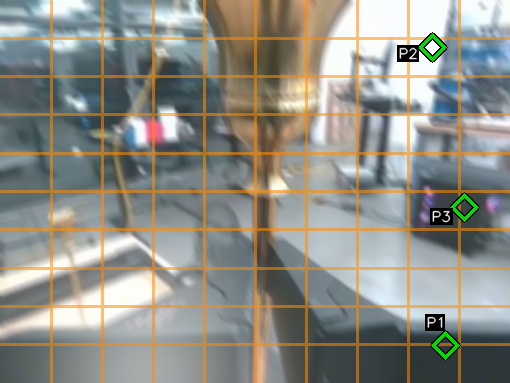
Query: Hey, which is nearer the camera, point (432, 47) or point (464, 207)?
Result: Point (464, 207).
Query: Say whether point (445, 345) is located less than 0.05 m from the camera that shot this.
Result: Yes.
